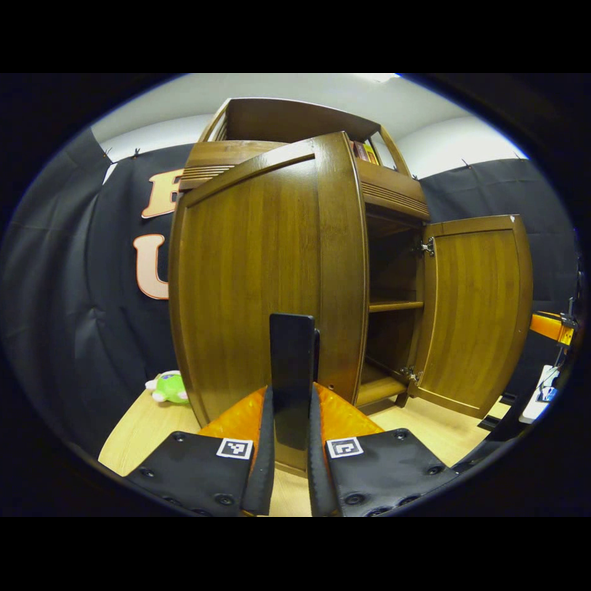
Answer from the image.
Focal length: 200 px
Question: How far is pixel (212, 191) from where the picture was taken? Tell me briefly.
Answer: Somewhere near 8.4 inches.

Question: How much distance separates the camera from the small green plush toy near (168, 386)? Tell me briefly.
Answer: Somewhere near 18.1 inches.

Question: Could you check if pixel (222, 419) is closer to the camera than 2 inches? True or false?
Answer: false

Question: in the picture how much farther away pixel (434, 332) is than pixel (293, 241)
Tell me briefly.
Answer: Looks like 8.3 inches.

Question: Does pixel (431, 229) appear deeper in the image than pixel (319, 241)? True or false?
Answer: true

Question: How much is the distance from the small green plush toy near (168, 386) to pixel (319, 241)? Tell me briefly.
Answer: I'd say 25.2 inches.

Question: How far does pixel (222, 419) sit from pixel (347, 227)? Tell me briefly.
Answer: Close to 6.5 inches.

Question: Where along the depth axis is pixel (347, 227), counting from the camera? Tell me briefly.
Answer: Its depth is about 5.4 inches.

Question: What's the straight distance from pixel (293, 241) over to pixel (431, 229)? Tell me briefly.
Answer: Straight line: 16.1 inches.

